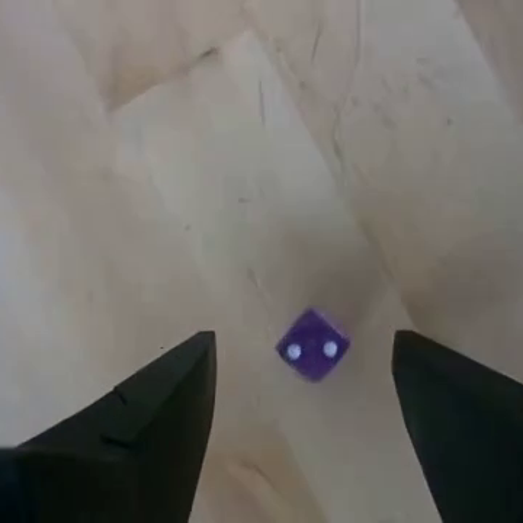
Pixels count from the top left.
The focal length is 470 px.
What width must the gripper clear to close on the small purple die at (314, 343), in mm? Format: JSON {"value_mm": 13}
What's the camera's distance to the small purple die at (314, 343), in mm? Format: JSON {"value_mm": 104}
